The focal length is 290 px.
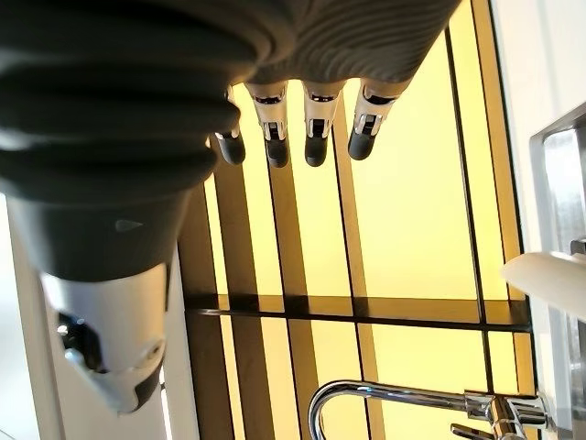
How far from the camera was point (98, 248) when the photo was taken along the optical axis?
0.057m

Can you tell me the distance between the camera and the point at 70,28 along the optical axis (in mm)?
40

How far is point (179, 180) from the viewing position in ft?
0.194

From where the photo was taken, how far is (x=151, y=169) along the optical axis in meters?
0.055

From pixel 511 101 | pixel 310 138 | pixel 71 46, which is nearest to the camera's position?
pixel 71 46

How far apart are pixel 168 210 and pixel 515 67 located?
2.270 feet

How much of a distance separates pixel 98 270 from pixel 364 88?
112 mm

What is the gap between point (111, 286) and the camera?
62 mm

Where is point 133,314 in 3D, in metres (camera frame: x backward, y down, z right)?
(-0.067, 0.019, -0.034)

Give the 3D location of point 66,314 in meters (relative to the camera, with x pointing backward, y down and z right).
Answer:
(-0.064, 0.018, -0.047)

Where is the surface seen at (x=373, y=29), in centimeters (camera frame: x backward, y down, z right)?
(-7.2, -5.0, 2.3)

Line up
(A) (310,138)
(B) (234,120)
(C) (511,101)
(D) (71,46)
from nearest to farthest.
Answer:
(D) (71,46) < (B) (234,120) < (A) (310,138) < (C) (511,101)

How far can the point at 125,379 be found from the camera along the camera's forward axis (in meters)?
0.074

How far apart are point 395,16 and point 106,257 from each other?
8.4 cm

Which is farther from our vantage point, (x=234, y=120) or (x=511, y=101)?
(x=511, y=101)

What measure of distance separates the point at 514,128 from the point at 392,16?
0.608 m

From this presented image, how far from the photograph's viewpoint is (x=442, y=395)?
457mm

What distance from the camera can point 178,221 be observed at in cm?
6.7

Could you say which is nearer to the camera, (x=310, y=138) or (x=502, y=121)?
(x=310, y=138)

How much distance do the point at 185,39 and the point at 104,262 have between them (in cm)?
4.4

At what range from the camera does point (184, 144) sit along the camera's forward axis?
0.058 metres

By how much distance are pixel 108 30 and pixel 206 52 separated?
1.5 cm

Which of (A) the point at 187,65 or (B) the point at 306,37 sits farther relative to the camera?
(B) the point at 306,37
